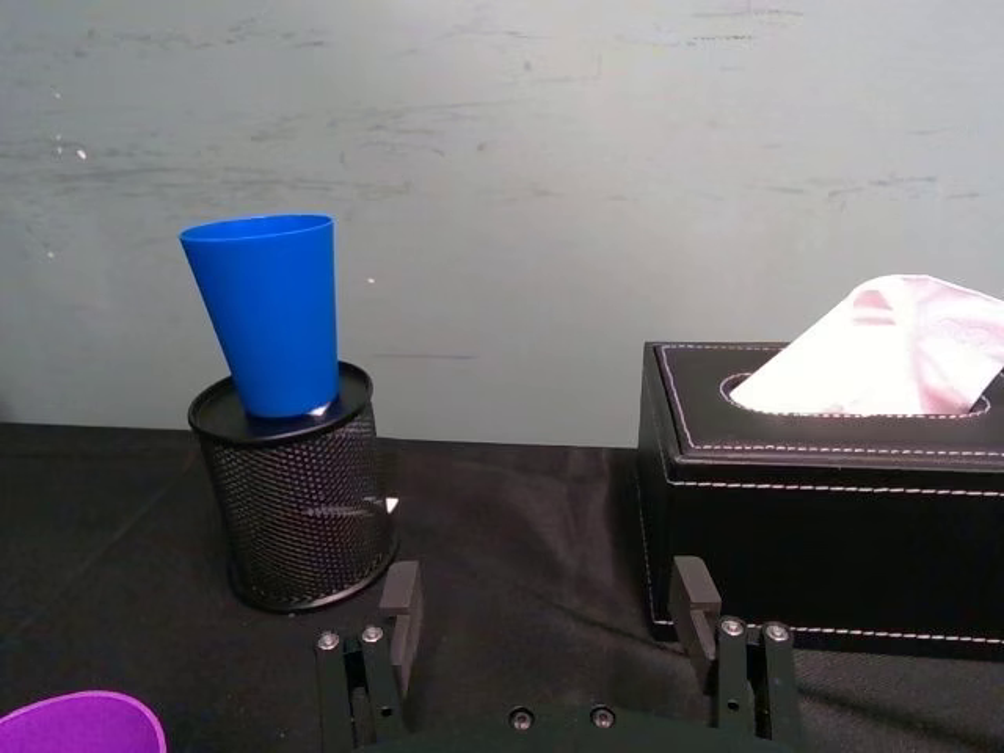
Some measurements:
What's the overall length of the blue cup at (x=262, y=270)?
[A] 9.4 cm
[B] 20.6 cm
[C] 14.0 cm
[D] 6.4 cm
A

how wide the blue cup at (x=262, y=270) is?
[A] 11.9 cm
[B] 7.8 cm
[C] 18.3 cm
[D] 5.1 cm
D

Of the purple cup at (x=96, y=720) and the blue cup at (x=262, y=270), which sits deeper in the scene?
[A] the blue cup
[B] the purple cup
A

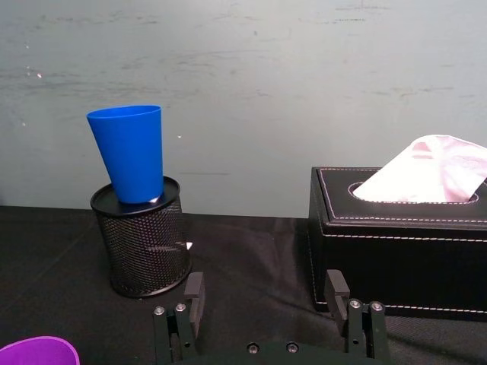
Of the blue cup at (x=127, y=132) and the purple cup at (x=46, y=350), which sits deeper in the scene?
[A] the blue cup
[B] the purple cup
A

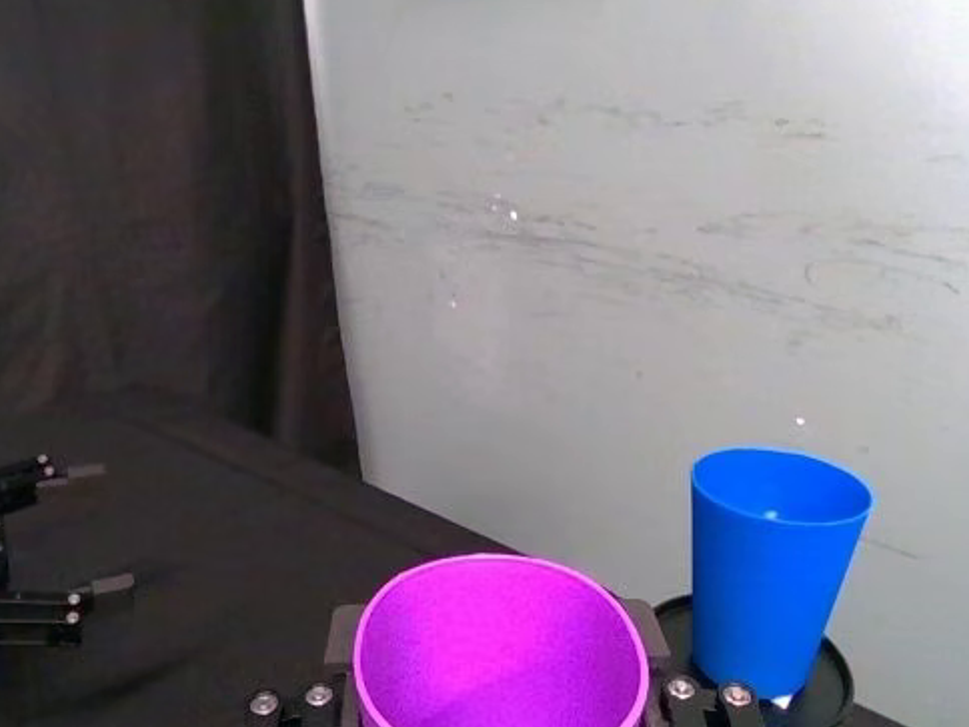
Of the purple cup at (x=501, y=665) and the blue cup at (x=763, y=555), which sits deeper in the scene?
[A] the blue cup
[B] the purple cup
A

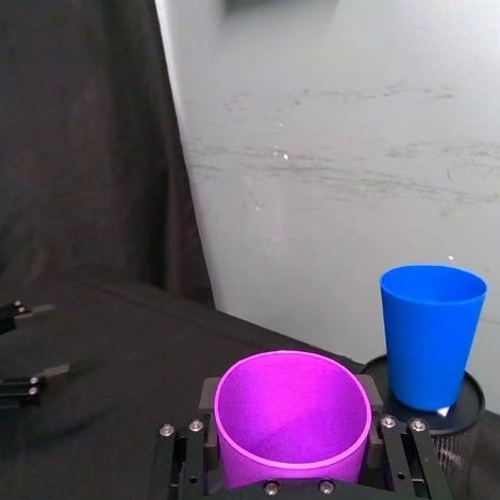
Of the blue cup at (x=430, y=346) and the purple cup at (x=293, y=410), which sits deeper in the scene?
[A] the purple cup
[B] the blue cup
B

